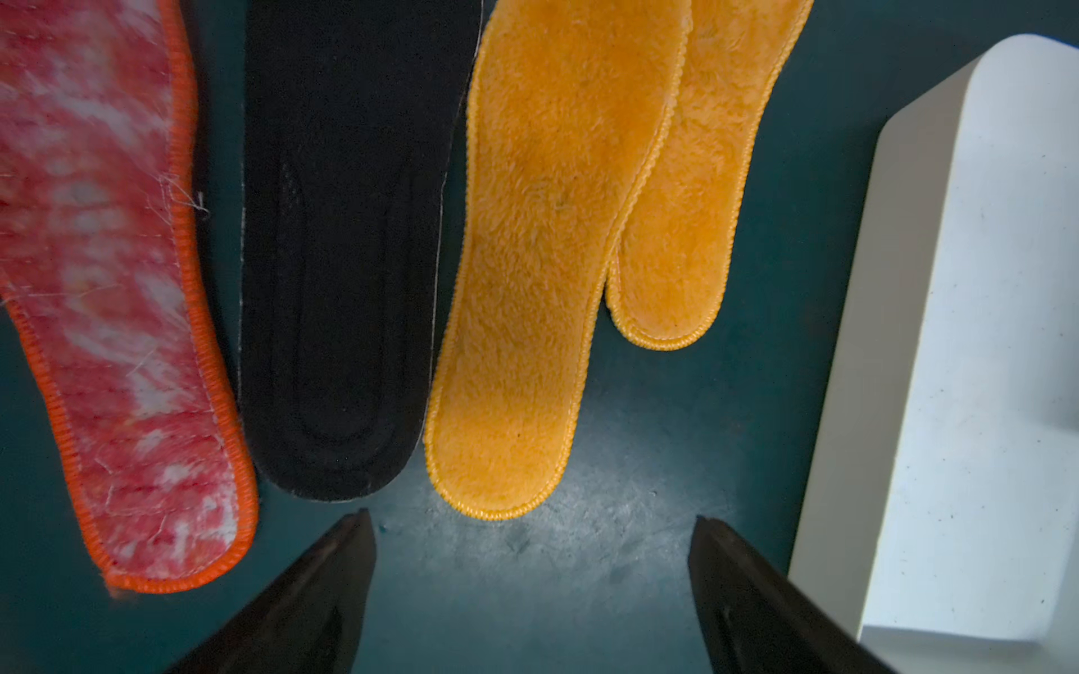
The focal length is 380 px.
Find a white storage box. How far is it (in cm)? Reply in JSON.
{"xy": [934, 558], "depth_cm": 19.4}
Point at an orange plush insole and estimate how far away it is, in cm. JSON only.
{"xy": [672, 256], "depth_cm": 15.9}
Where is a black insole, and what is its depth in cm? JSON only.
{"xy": [357, 68], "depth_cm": 13.6}
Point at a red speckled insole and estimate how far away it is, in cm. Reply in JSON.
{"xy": [99, 263], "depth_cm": 12.5}
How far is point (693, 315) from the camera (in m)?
0.16
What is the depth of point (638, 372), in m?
0.17
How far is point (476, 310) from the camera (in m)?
0.15
